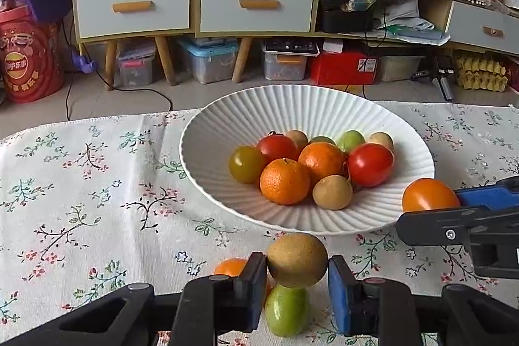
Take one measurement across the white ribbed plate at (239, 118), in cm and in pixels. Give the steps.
Actual span ≈ 20.4 cm
Edge pixels: (180, 144), (434, 174)
Apparent span = √((434 − 180)² + (174 − 144)²) = 256 px
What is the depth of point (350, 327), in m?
0.101
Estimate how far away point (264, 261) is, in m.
0.140
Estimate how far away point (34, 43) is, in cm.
93.7
